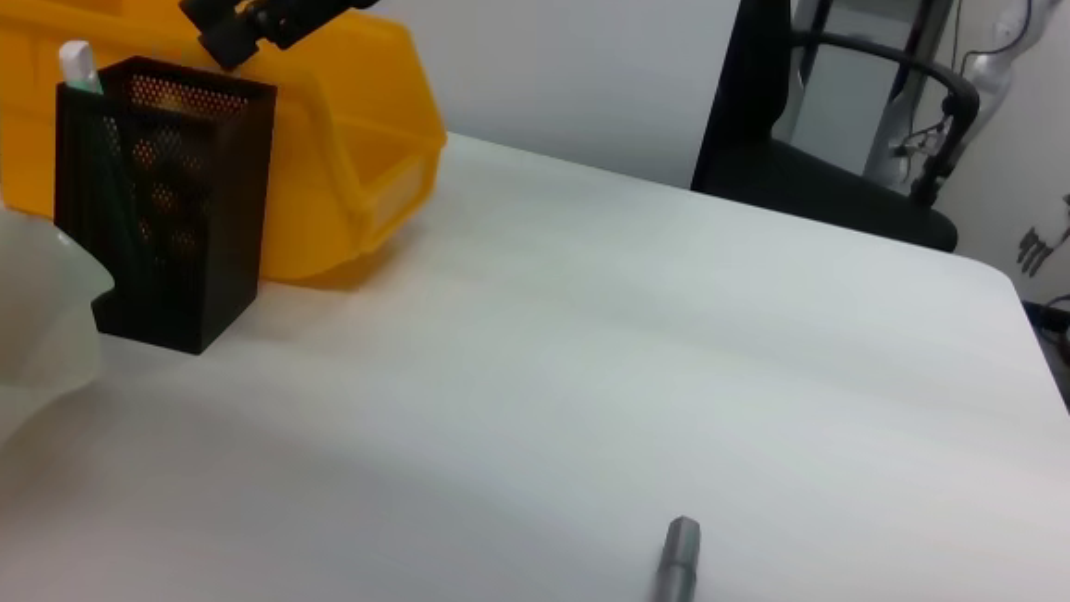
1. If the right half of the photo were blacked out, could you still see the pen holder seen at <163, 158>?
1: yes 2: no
1: yes
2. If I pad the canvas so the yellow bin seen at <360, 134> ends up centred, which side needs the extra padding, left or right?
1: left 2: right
1: left
